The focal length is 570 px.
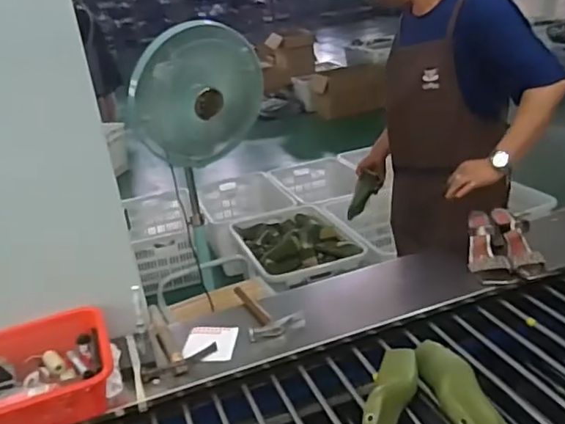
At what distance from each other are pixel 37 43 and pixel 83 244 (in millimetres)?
432

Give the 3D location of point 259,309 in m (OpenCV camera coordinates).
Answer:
(-0.058, 0.236, 1.369)

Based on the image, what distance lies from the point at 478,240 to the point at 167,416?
895mm

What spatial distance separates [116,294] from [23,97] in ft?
1.523

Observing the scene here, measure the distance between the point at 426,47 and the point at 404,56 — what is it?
0.316 feet

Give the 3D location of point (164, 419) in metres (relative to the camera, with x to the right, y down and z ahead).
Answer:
(-0.240, 0.423, 1.131)

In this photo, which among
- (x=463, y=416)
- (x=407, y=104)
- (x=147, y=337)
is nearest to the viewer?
(x=463, y=416)

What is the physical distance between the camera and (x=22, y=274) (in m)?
1.267

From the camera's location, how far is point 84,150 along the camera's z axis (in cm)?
124.4

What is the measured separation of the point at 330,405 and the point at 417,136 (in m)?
0.956

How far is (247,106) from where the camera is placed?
7.771 ft

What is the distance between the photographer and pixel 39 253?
127.6 centimetres

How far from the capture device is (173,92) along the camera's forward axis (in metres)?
2.101

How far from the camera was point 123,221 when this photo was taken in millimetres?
1285

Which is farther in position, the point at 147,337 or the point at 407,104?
the point at 407,104

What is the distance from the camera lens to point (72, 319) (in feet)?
4.182

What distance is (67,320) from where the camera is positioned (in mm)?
1270

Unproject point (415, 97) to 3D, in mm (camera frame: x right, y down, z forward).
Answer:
(394, -335, 1750)

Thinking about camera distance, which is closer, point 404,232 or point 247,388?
point 247,388

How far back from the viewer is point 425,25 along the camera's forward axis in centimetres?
172.7

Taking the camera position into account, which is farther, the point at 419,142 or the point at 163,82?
the point at 163,82

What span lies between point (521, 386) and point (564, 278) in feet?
1.499

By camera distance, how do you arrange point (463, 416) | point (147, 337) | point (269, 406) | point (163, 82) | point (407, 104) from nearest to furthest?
point (463, 416)
point (269, 406)
point (147, 337)
point (407, 104)
point (163, 82)
